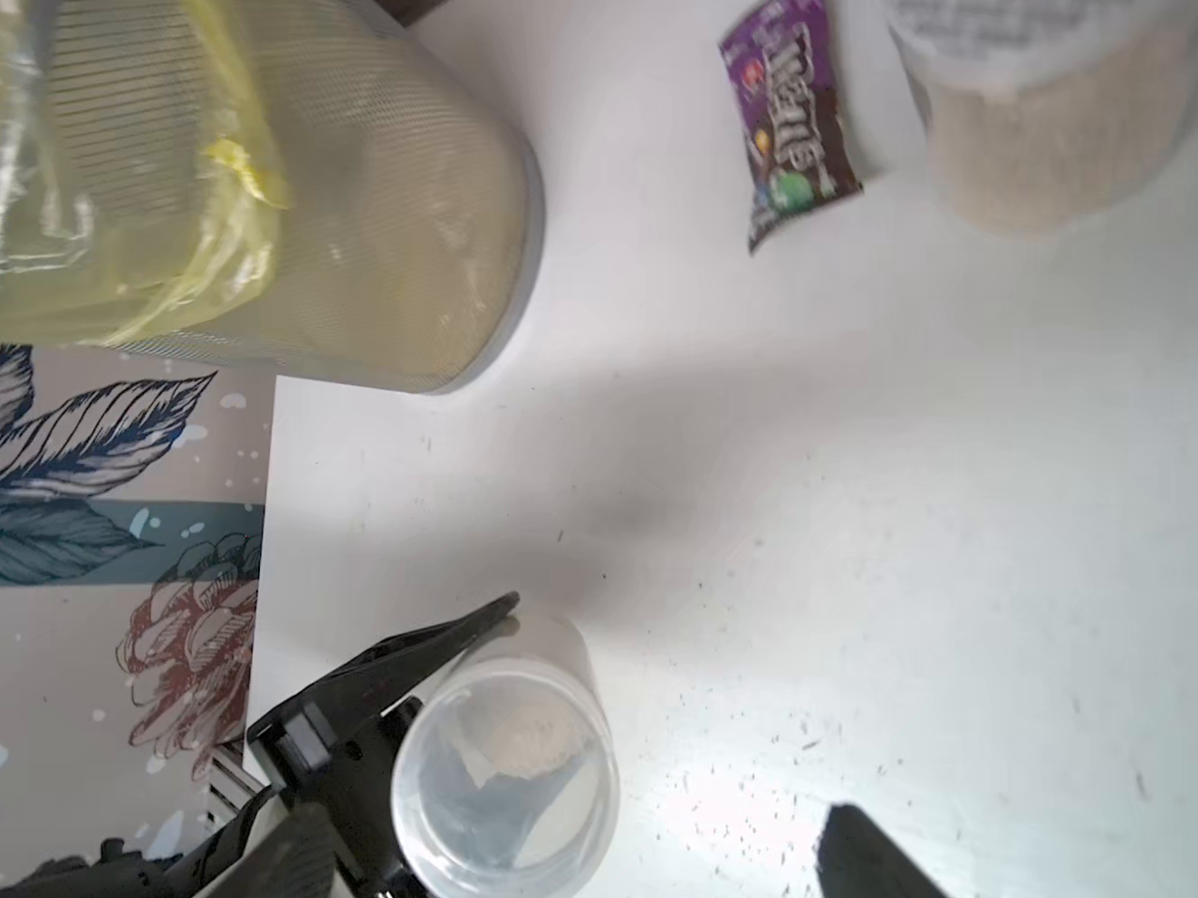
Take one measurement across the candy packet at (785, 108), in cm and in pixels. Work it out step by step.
Physical size ≈ 4.8 cm
Edge pixels: (741, 115), (838, 101)
Apparent size = sqrt((838 - 741)^2 + (115 - 101)^2) = 98 px
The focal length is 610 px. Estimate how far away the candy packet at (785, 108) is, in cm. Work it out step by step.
Distance from the camera = focal length * physical size / apparent size = 610 * 4.8 / 98 = 29.9 cm
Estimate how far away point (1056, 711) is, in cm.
24.5
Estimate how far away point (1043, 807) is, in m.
0.246
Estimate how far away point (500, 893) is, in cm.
14.7
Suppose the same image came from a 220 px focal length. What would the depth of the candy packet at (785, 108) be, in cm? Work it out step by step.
Distance from the camera = focal length * physical size / apparent size = 220 * 4.8 / 98 = 10.8 cm
